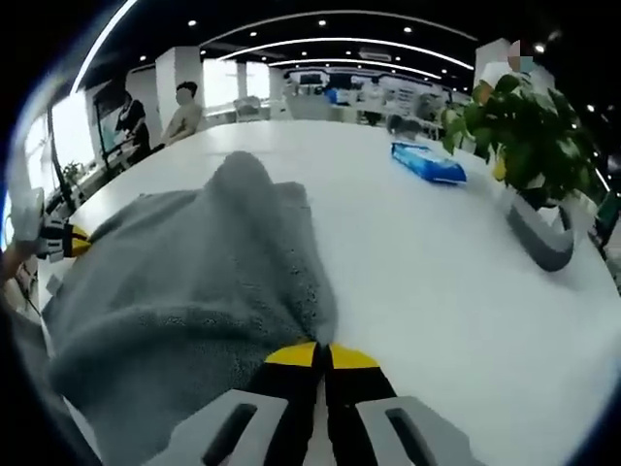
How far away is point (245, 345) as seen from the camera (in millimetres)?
95

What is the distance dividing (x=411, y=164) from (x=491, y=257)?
7.01 inches

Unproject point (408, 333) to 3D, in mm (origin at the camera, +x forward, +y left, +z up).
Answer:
(113, -58, -56)

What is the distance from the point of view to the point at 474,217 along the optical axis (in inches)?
6.75

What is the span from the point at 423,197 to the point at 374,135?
29.6 centimetres

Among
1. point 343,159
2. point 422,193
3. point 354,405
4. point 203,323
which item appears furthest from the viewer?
point 343,159

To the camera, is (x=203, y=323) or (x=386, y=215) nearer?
(x=203, y=323)

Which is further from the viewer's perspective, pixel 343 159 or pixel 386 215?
pixel 343 159

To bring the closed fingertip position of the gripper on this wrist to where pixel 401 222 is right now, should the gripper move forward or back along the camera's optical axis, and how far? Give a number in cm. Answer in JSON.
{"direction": "forward", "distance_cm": 6.1}

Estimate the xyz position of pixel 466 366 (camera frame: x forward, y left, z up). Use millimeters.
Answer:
(85, -91, -75)

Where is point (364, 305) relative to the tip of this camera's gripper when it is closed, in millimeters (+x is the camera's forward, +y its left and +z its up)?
(8, -21, 14)

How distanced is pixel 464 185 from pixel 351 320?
0.235 meters

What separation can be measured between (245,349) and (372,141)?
0.434 m

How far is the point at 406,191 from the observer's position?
225 mm

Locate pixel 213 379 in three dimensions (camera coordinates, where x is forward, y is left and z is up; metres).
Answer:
(0.081, 0.055, -0.070)

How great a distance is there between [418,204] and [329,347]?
0.585ft

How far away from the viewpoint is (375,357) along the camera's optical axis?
10.8cm

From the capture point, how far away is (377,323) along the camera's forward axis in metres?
0.124

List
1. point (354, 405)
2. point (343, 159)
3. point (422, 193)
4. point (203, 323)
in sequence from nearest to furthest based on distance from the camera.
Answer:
point (354, 405) → point (203, 323) → point (422, 193) → point (343, 159)

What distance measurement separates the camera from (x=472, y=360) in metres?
0.086

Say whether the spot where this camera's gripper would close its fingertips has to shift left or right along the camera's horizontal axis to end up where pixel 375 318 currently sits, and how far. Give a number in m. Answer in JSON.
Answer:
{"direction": "right", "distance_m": 0.026}

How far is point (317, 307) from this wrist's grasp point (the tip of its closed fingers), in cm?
2.7

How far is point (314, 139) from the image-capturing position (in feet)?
1.541

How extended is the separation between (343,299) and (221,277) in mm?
84

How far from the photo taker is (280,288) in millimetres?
117

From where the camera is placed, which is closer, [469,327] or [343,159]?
[469,327]

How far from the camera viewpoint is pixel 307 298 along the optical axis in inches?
4.54
